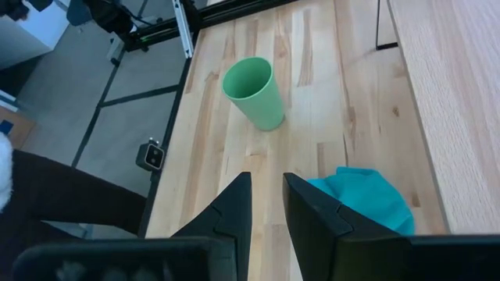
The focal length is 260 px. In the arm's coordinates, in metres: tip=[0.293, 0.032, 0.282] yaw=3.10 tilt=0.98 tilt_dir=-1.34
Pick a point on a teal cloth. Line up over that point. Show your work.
Teal cloth: pixel (367, 198)
Spot straight below the gripper: (339, 261)
Offset right in the image ≈ 0.049 m
Offset up in the image ≈ 0.064 m
Image right, in the arm's axes = (cos(yaw), sin(yaw)) = (cos(3.10), sin(3.10)) = (-0.999, 0.042)
Image up, in the arm's axes = (-sin(yaw), cos(yaw)) = (-0.042, -0.999)
Move = offset right × image right + offset up × image up = 0.049 × (-0.999, 0.042) + 0.064 × (-0.042, -0.999) = (-0.052, -0.062) m
Target = tip + move = (0.293, 0.032) + (-0.052, -0.062) = (0.241, -0.030) m
Length of the move = √((-0.052)² + (-0.062)²) = 0.081 m
Lined up before moving (within 0.02 m)? 0.081 ≥ 0.02, so no
